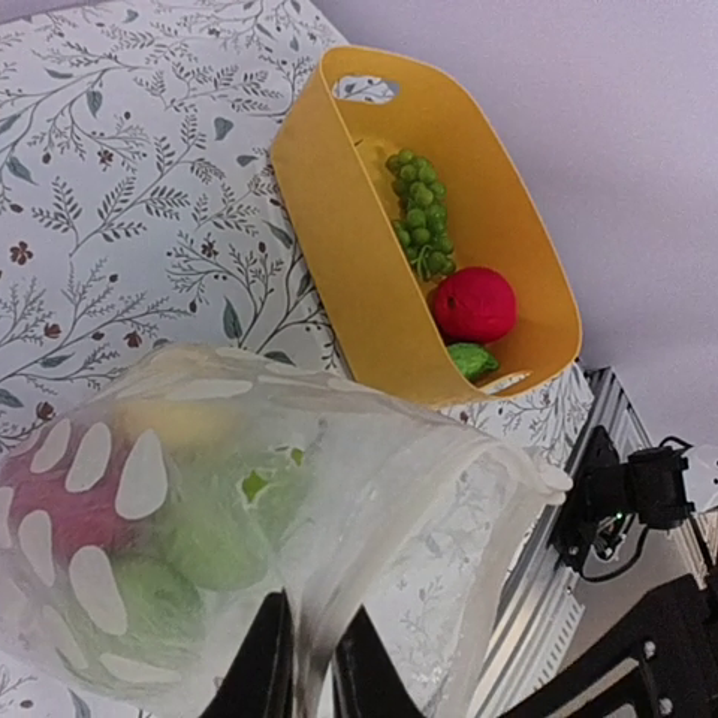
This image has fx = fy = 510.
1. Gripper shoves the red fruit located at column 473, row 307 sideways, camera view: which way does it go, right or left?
right
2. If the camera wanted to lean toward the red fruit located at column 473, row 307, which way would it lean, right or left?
right
